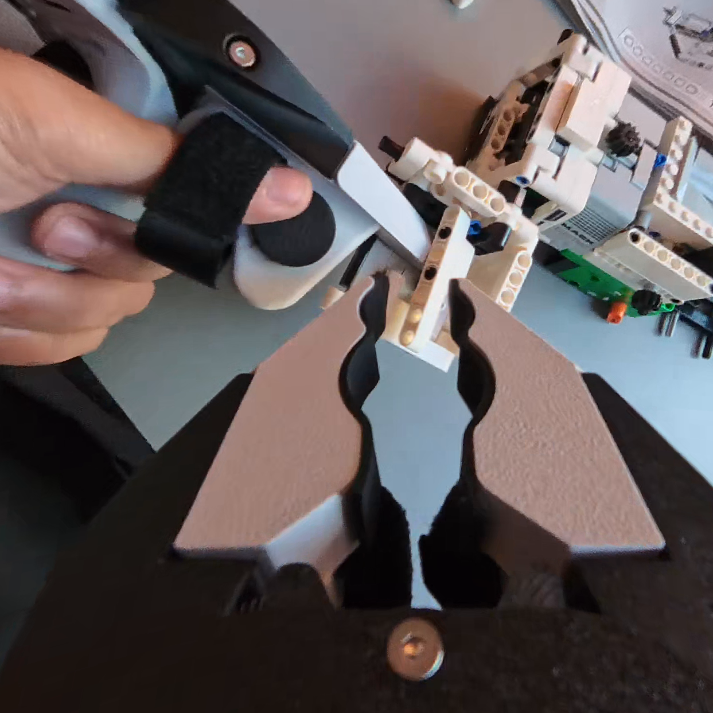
### how far away is pixel column 706, row 350 from the camera in this shot
(in centimetres) Format: JSON
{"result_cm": 25.6}

### In three-dimensional space, how far apart are pixel column 706, row 350 and pixel column 269, row 395, in centimetres? Format: JSON
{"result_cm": 28.4}

### How far back from the lens is pixel column 122, row 499, in centimetres? Format: JSON
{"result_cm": 7.7}

### Ranking pixel column 654, row 260 and pixel column 269, row 395 by distance from the camera, which comes out farther? Format: JSON
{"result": "pixel column 654, row 260"}

### Estimate the real-world distance between pixel column 547, row 462 and pixel column 654, row 260. (in centimetres) Format: JSON
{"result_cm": 15.9}

### In this picture, how far from the camera is pixel column 516, row 462, in centimetres? Format: JSON
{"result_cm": 7.3}

### Estimate the camera's range to pixel column 320, row 49. (in centimetres) Format: JSON
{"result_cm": 22.0}

### How far away does pixel column 547, row 462 sit from the point where this was shot, in centimetres? Format: JSON
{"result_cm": 7.3}

